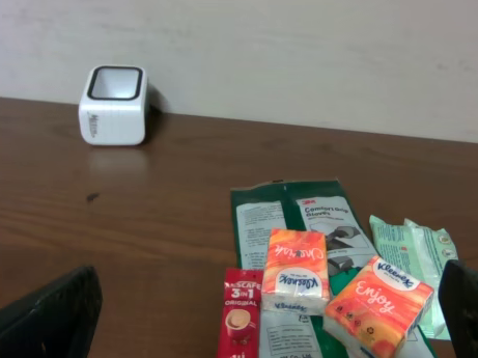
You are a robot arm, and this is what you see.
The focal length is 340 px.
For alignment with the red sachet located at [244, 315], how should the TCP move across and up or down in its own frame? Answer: Left by 16mm, then down by 136mm
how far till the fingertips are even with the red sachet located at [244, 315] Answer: 114mm
